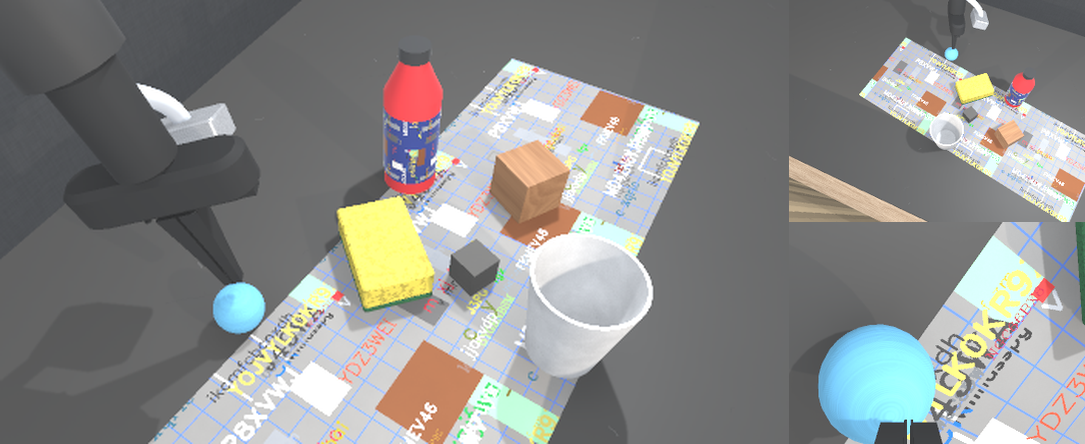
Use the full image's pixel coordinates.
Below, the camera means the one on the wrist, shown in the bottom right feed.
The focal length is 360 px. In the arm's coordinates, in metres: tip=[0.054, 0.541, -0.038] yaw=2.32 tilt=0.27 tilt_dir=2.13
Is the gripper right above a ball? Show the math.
Ball: at (876, 381)
Spot straight below the gripper: (897, 404)
Offset right in the picture: about -0.007 m
Offset up in the picture: about 0.008 m
Picture right, in the arm's axes = (cos(yaw), sin(yaw)) = (cos(2.32), sin(2.32)) = (-0.681, 0.732)
Picture up, in the arm's axes = (-sin(yaw), cos(yaw)) = (-0.732, -0.681)
Move = offset right * picture right + offset up * picture up = -0.007 * (-0.681, 0.732) + 0.008 * (-0.732, -0.681) = (-0.001, -0.011) m
Target = tip + move = (0.054, 0.541) + (-0.001, -0.011) = (0.053, 0.530) m
Length of the move = sqrt((-0.001)^2 + (-0.011)^2) = 0.011 m
Lined up (within 0.02 m)? 0.011 < 0.02, so yes
